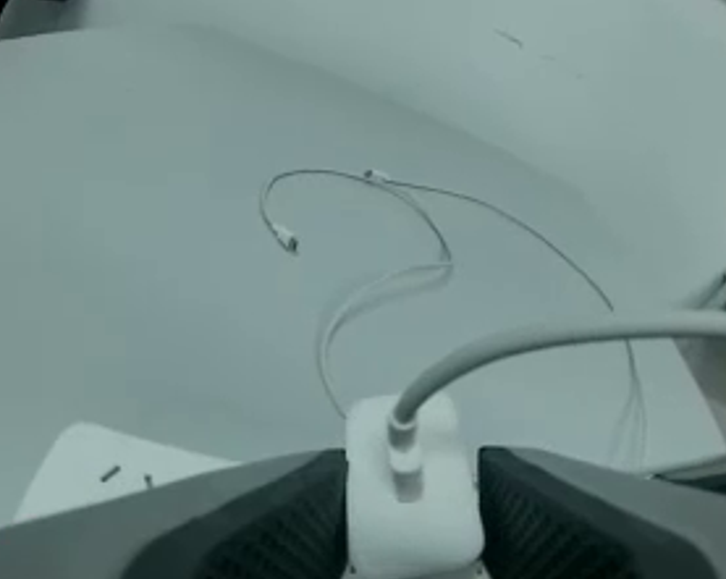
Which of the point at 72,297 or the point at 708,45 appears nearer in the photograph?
the point at 72,297

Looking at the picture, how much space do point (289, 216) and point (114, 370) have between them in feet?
0.645

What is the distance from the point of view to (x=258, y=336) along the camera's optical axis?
23.5 cm

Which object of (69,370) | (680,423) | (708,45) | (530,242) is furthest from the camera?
(708,45)

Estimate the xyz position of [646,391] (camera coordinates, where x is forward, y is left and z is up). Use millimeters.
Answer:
(305, -257, -99)

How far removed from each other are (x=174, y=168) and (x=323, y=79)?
22.42 inches

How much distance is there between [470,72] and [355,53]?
0.974 feet

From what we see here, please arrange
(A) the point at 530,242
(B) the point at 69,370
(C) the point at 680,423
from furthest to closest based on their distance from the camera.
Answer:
(A) the point at 530,242 → (C) the point at 680,423 → (B) the point at 69,370

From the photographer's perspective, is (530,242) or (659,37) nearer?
(530,242)

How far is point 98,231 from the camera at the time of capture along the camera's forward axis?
0.251m

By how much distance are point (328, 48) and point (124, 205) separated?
33.55 inches

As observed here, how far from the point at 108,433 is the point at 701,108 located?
119.0 cm

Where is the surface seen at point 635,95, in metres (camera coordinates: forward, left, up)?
(0.750, -0.648, 0.468)

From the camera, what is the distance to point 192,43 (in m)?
0.695

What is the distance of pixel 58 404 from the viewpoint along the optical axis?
0.537 feet

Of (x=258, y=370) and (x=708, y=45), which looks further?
(x=708, y=45)

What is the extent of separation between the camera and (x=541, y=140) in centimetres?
88.5

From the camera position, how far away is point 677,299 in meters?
0.978

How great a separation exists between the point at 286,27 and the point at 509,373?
1036 millimetres

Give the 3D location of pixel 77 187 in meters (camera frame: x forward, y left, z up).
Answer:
(0.275, 0.225, 0.076)

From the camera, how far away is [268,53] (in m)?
0.838

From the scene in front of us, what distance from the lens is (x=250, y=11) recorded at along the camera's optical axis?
922mm

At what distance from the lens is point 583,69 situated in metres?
0.764
